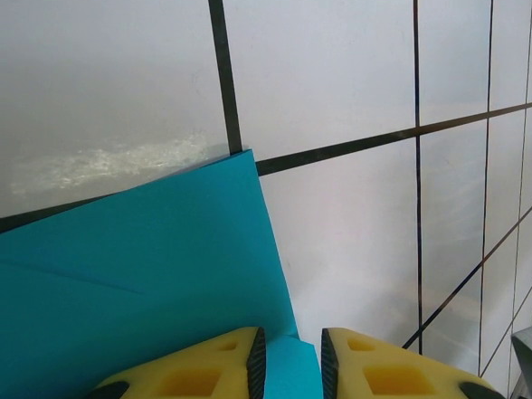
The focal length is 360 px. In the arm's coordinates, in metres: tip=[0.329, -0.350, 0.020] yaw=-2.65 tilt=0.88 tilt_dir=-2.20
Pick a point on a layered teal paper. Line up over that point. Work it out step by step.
Layered teal paper: at (129, 278)
Where the gripper would land: (272, 334)
Offset right in the image ≈ -0.037 m
Offset up in the image ≈ 0.024 m
Image right, in the arm's axes = (cos(yaw), sin(yaw)) = (cos(-2.65), sin(-2.65)) = (-0.882, -0.472)
Image up, in the arm's axes = (-sin(yaw), cos(yaw)) = (0.472, -0.882)
Move = offset right × image right + offset up × image up = -0.037 × (-0.882, -0.472) + 0.024 × (0.472, -0.882) = (0.044, -0.004) m
New position = tip + move = (0.329, -0.350) + (0.044, -0.004) = (0.373, -0.354) m
Distance to move = √(0.044² + (-0.004)²) = 0.044 m
Lined up to begin with (within 0.02 m)? 0.044 ≥ 0.02, so no
